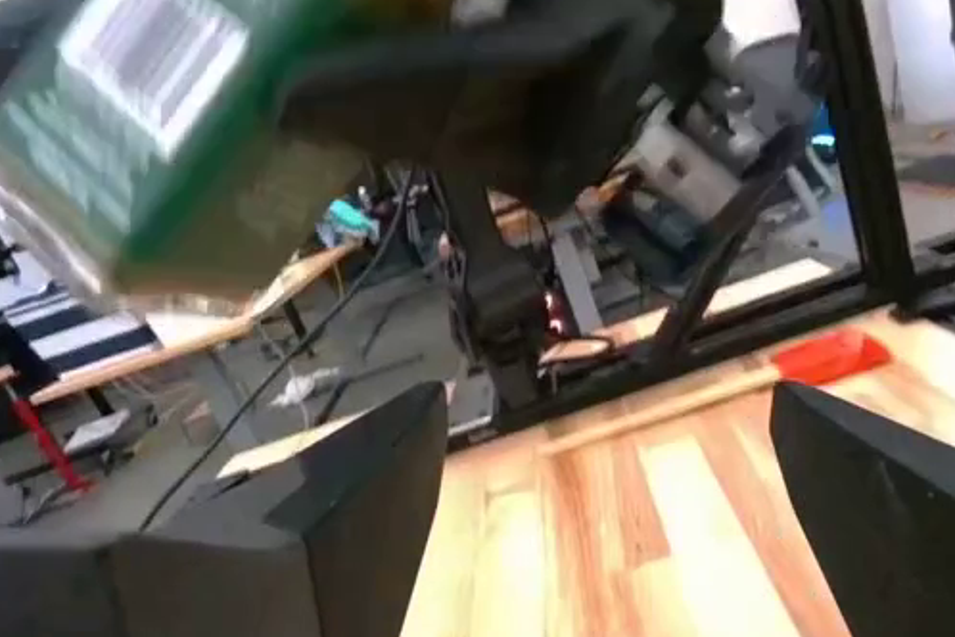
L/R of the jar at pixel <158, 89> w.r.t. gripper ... left
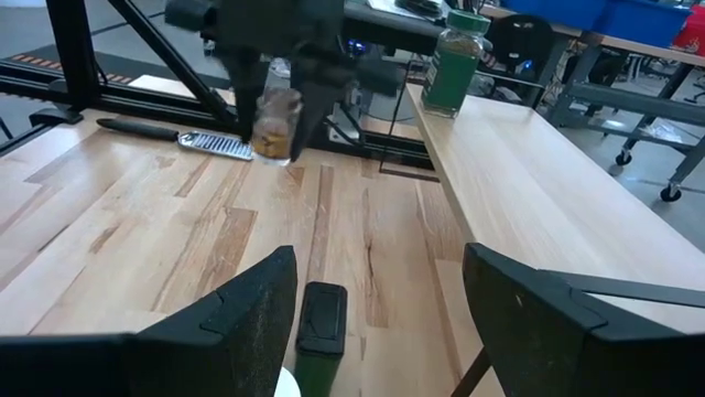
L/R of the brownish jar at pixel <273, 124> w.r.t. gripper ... left
